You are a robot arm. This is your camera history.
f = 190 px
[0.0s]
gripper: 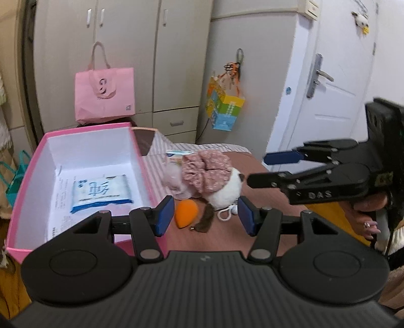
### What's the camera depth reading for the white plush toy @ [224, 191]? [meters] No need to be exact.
0.34 m

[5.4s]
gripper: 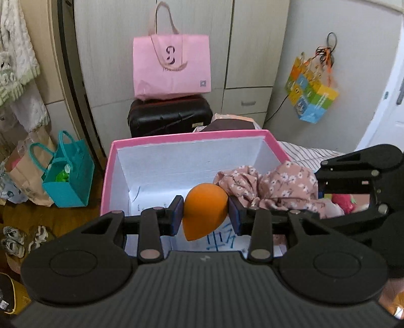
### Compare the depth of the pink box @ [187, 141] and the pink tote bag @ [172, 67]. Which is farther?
the pink tote bag

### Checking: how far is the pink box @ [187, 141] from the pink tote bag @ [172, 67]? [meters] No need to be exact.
0.58 m

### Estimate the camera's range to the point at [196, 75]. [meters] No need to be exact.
0.73 m

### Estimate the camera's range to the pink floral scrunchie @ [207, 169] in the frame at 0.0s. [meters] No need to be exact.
0.35 m

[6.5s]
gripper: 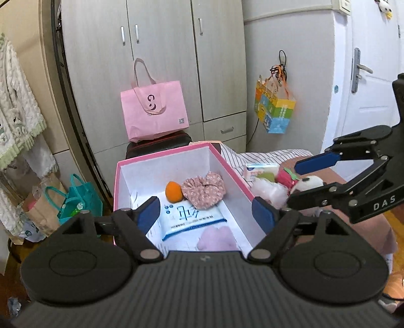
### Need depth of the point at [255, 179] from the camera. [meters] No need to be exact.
0.39 m

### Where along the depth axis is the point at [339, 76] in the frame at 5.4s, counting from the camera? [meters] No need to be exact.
0.60 m

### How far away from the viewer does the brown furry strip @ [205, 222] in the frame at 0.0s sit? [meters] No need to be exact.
0.33 m

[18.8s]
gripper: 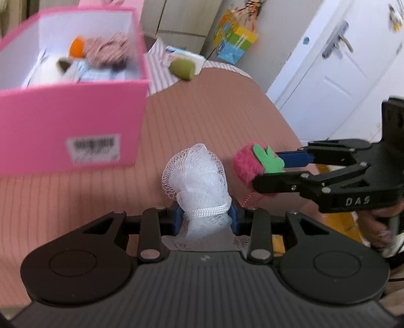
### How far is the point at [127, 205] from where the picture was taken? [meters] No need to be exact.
0.17 m

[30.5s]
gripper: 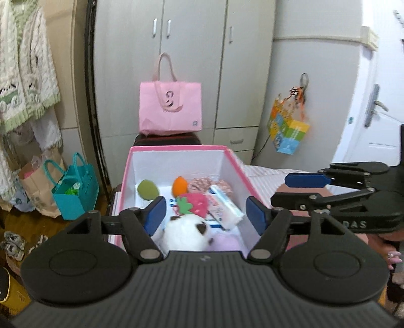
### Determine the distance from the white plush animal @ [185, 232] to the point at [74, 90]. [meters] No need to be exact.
1.10 m

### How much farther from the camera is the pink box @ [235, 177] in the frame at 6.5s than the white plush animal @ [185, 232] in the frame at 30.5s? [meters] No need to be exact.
0.07 m

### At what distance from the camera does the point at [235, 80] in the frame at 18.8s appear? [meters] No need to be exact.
0.44 m

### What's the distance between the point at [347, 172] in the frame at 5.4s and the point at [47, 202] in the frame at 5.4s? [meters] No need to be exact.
1.15 m

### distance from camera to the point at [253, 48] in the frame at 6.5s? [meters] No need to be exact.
1.05 m

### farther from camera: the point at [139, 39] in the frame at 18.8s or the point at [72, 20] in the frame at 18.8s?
the point at [72, 20] in the frame at 18.8s

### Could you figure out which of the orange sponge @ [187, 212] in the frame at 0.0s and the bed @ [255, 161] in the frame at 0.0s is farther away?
the bed

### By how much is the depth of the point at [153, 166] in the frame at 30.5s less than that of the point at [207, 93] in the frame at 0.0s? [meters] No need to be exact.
0.67 m

